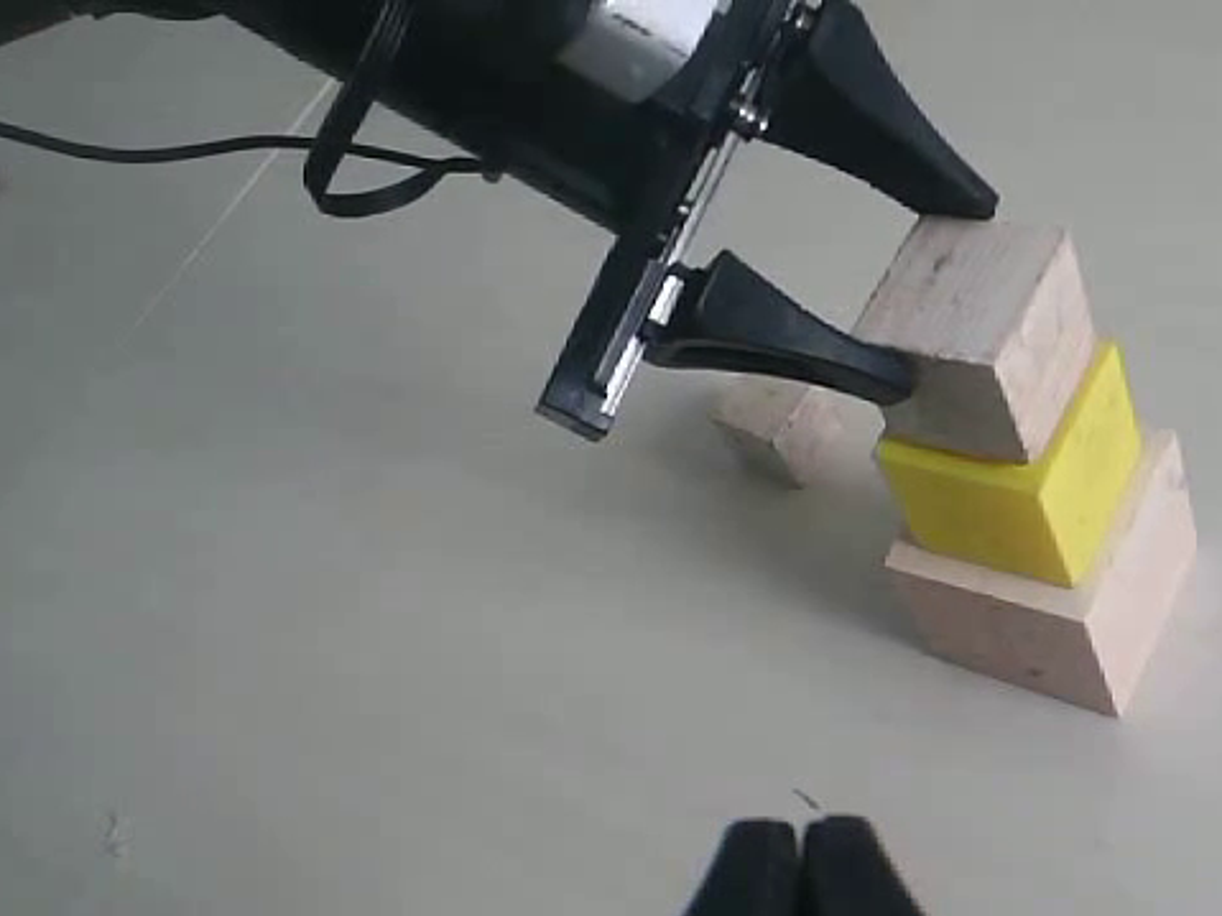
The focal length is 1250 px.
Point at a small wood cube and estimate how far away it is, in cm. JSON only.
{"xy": [1080, 644], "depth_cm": 43.9}
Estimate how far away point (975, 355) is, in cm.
34.7
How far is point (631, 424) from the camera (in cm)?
66.0
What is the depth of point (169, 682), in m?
0.684
